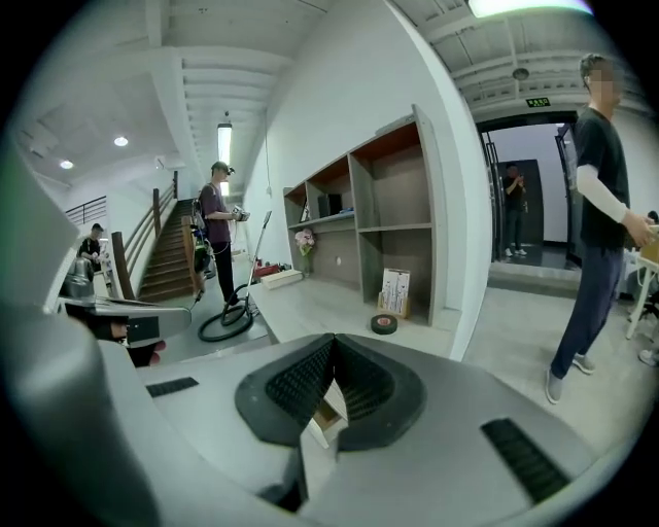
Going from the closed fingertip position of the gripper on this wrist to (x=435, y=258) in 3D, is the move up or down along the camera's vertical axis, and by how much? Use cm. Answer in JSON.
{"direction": "up", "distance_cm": 5.4}

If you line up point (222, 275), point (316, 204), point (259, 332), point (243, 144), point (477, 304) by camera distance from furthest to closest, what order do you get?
point (243, 144), point (222, 275), point (259, 332), point (316, 204), point (477, 304)

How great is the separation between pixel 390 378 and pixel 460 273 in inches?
19.32

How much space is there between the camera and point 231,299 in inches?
57.60

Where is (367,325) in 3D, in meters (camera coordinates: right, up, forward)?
(0.094, -0.194, 0.426)

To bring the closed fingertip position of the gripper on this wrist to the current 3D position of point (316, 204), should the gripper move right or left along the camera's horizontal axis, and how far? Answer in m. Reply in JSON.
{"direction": "left", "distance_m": 0.085}

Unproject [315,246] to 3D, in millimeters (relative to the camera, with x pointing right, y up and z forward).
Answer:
(-126, 85, 1013)

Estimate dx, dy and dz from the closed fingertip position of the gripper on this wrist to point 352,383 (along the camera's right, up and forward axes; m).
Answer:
(0.018, -0.021, -0.029)

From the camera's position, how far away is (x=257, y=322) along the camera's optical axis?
4.116ft

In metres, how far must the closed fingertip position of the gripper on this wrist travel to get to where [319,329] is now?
0.361

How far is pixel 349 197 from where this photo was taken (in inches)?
27.48

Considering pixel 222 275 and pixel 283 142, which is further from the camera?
pixel 222 275

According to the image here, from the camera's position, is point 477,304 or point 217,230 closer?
point 477,304

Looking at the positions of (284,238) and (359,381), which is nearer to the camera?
(359,381)

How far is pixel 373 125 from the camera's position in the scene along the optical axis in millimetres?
502

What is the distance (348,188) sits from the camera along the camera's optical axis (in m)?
0.692

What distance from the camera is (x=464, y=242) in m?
0.369

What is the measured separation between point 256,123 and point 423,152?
9.284 ft

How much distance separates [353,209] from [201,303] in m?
2.372

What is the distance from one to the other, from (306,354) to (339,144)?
877 millimetres

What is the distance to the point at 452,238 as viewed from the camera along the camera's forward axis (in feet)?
1.289

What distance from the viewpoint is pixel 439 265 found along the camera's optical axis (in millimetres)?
353

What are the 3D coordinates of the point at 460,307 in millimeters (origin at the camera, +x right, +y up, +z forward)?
(402, -153, 405)

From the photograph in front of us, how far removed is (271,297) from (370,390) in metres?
0.723

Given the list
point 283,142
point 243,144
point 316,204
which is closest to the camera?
point 316,204

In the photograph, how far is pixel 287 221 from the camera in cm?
98.1

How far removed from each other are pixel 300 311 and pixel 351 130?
2.691ft
